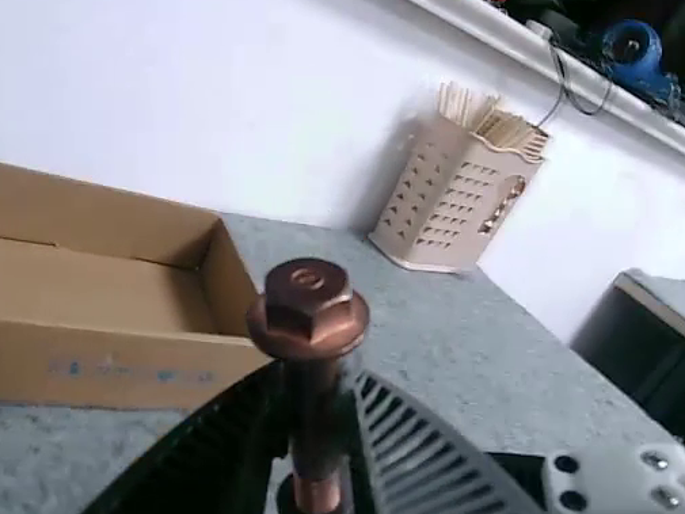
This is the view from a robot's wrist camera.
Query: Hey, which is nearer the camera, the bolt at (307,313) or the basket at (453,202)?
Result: From the camera's viewpoint, the closer of the bolt at (307,313) and the basket at (453,202) is the bolt.
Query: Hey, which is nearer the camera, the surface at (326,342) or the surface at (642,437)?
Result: From the camera's viewpoint, the closer of the surface at (326,342) and the surface at (642,437) is the surface at (326,342).
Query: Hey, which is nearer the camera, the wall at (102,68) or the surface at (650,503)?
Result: From the camera's viewpoint, the closer of the wall at (102,68) and the surface at (650,503) is the surface at (650,503).
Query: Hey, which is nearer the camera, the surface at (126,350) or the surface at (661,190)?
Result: From the camera's viewpoint, the closer of the surface at (126,350) and the surface at (661,190) is the surface at (126,350).
